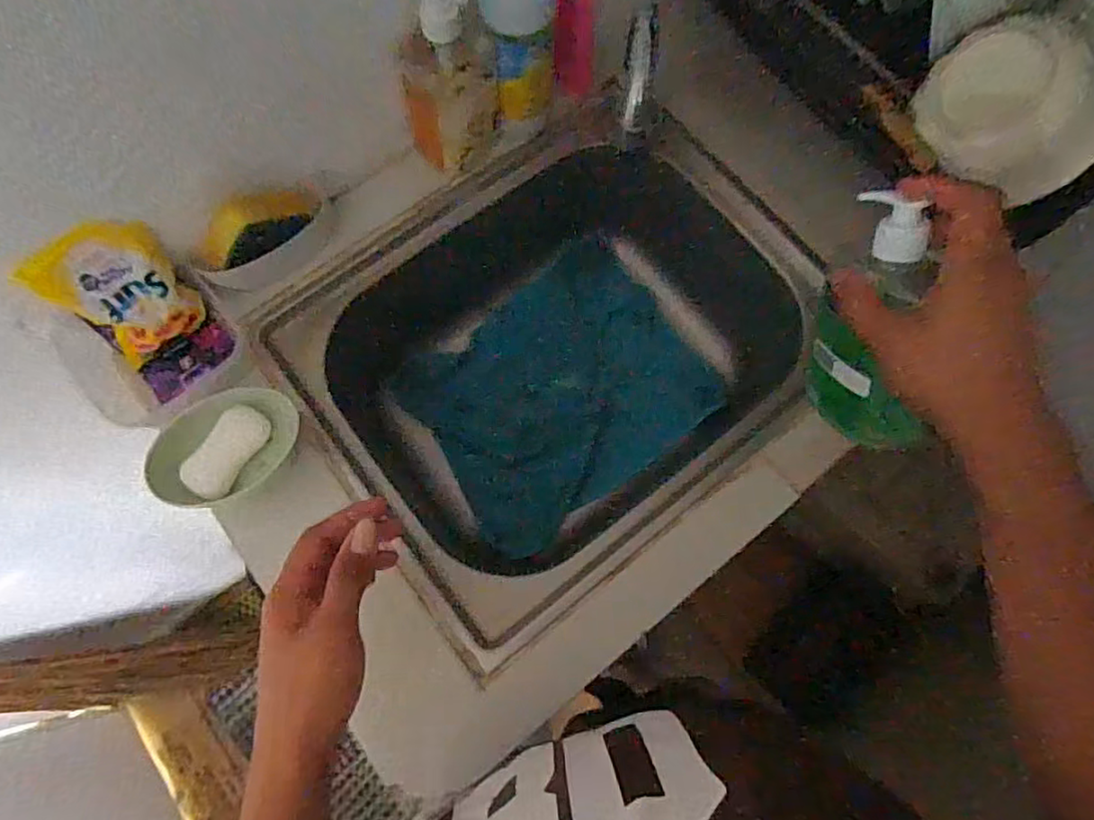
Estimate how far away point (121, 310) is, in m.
0.51
